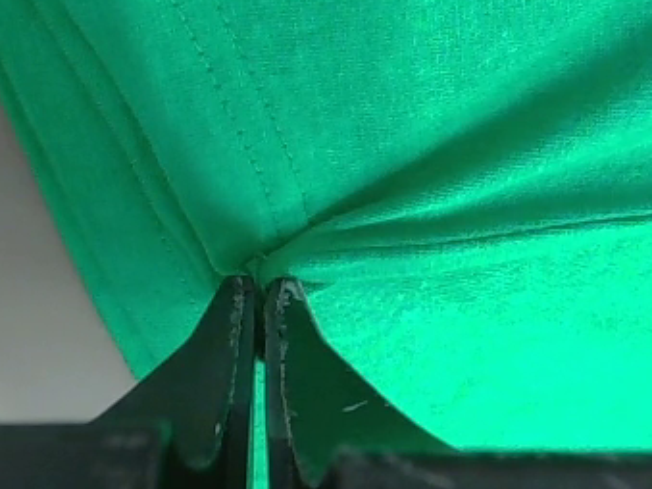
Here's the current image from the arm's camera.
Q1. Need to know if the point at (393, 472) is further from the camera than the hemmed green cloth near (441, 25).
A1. no

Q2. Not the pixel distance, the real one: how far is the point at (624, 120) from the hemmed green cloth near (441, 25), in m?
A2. 0.040 m

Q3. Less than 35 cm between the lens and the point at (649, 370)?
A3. yes

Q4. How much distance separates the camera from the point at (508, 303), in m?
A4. 0.168 m

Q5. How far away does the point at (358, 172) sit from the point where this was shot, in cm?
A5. 14.1 cm

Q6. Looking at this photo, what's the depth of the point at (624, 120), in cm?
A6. 13.9 cm

